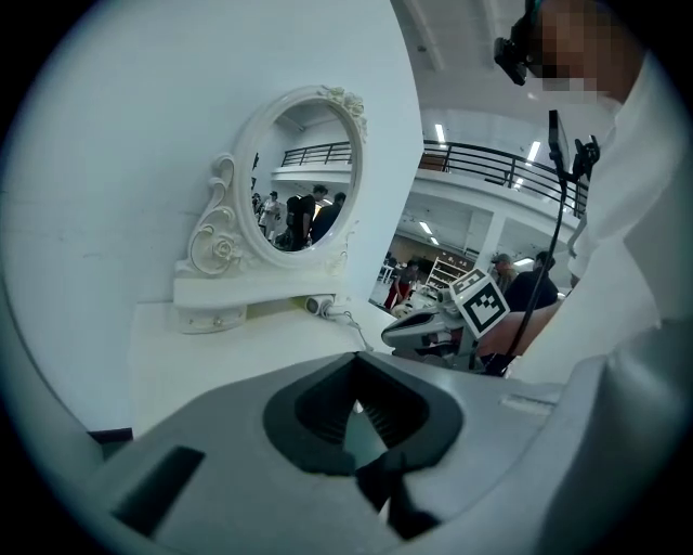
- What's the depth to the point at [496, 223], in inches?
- Approx. 84.8 inches
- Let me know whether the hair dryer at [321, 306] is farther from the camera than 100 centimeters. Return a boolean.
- False
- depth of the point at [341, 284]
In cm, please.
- Approx. 83.1 centimeters
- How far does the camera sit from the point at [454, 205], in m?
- Approx. 2.916 meters
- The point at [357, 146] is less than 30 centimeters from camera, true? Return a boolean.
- False
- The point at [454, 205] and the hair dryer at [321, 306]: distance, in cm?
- Approx. 362.6 centimeters
